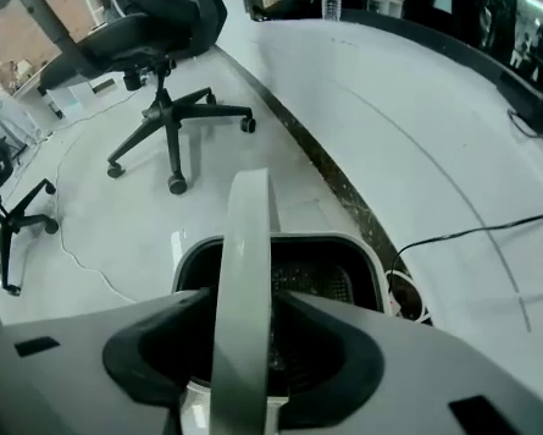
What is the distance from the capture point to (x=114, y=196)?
1.921 ft

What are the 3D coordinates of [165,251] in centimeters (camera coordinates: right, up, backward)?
(-30.2, -10.3, -47.6)

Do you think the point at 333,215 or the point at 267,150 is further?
the point at 267,150

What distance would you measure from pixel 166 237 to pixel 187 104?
0.540 metres

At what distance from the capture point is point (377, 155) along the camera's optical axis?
338 millimetres

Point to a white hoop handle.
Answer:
(245,230)

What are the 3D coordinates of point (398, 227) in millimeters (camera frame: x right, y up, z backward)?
(256, -24, -346)

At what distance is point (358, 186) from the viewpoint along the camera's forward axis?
0.434 metres

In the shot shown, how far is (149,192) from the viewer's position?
1.930ft

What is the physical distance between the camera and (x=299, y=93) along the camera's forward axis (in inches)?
20.41

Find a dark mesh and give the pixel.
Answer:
[319, 279]

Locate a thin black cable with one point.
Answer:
(482, 229)

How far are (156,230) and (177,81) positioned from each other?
148.6cm

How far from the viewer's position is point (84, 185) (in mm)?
630

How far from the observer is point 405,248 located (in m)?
0.328

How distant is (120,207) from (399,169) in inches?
33.11

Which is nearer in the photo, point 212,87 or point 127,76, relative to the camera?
point 127,76

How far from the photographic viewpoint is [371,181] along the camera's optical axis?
38.2cm

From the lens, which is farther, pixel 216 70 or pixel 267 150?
pixel 216 70

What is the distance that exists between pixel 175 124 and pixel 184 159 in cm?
14.8
